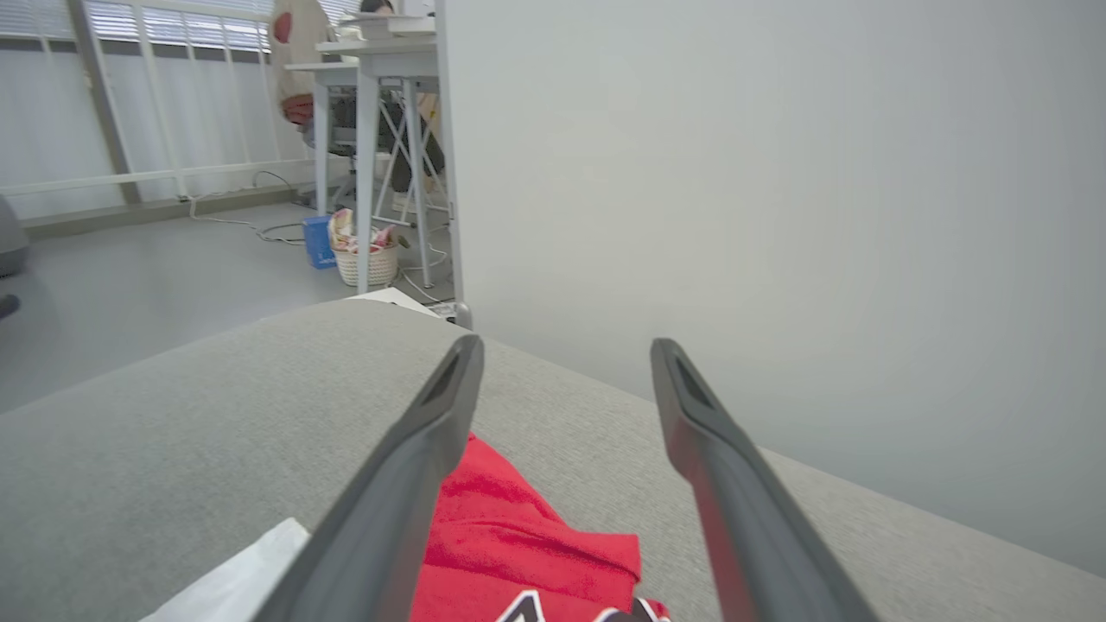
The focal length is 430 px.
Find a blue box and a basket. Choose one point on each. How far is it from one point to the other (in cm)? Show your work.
Blue box: at (316, 238), depth ≈ 173.7 cm
Basket: at (385, 257), depth ≈ 159.1 cm
Gap across the image ≈ 35.7 cm
Depth gap = 173.7 - 159.1 = 14.6 cm
Distance = √(gap across the image² + depth gap²) = √(35.7² + 14.6²) = 38.6 cm
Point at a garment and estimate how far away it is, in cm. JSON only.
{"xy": [512, 567], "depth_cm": 22.4}
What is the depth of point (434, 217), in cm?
268.4
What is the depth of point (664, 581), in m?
0.256
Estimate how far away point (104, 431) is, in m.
0.364
